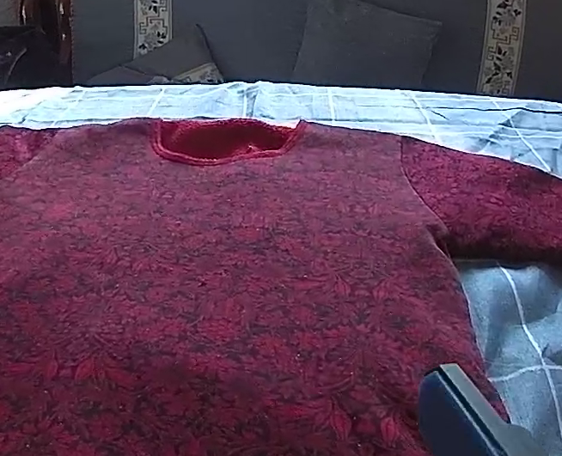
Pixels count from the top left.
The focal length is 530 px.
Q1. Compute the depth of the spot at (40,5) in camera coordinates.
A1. 1548 millimeters

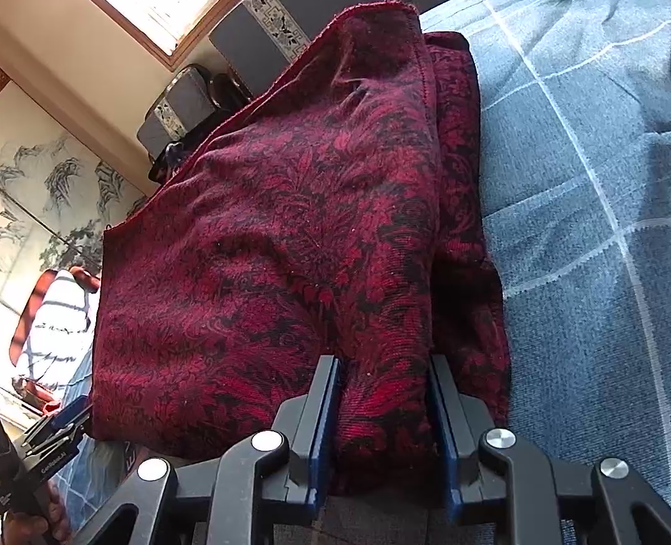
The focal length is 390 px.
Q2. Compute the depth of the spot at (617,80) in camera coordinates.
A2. 132 millimeters

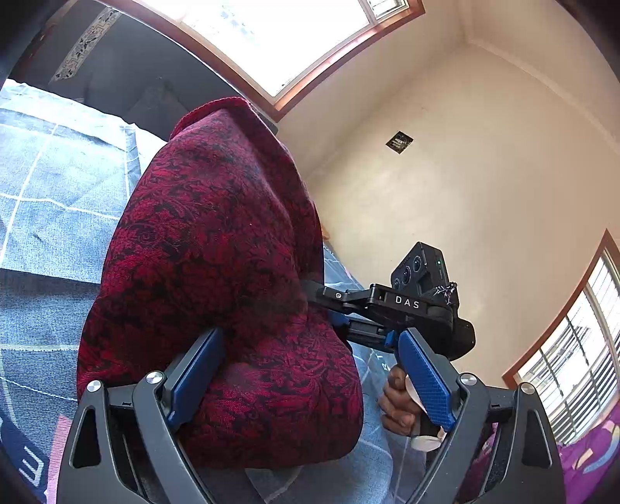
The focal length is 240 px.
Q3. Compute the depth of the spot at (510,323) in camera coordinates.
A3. 1140 millimeters

